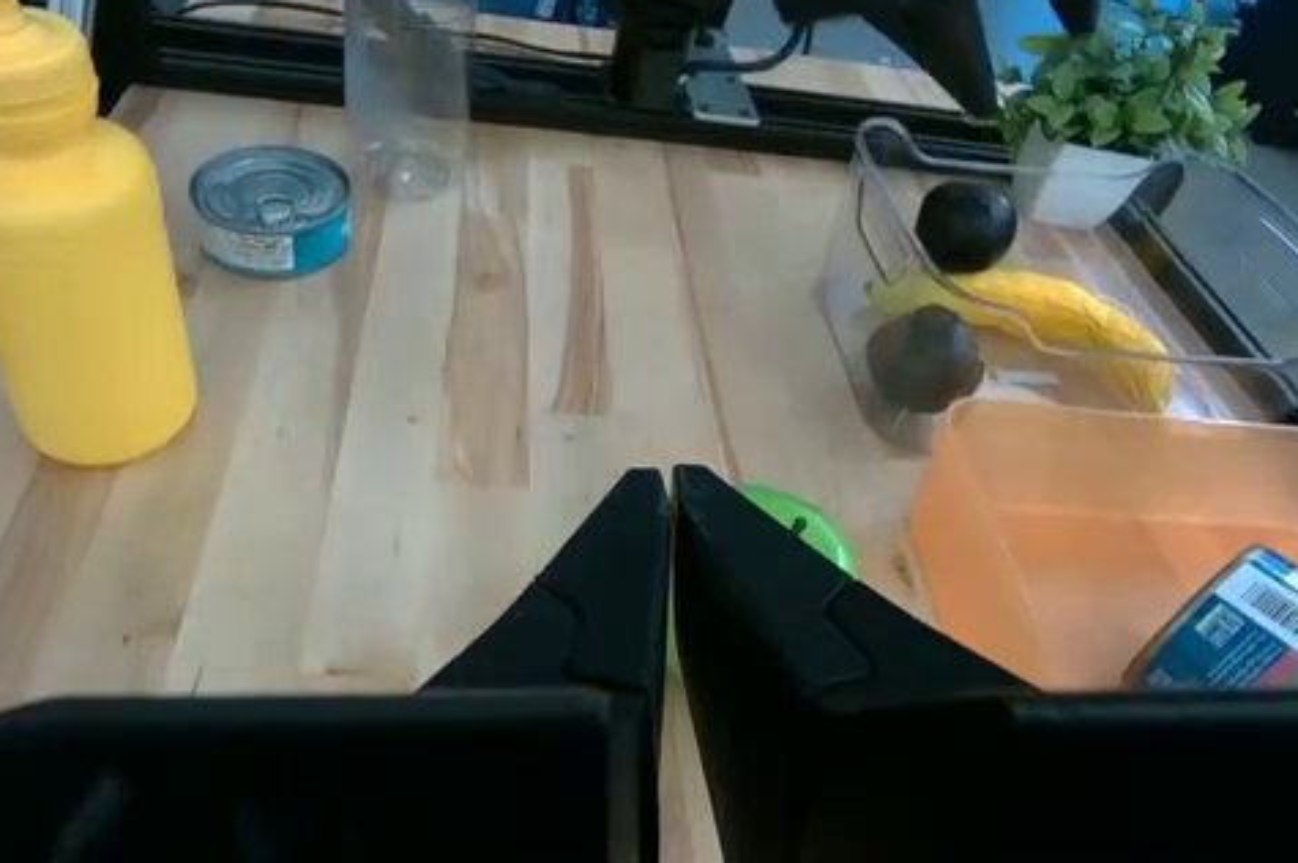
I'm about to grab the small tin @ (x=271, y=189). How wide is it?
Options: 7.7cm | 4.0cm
7.7cm
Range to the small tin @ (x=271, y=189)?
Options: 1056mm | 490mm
490mm
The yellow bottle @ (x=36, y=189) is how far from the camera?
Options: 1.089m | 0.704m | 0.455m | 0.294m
0.294m
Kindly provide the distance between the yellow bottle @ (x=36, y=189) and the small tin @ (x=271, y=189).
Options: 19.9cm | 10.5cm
19.9cm
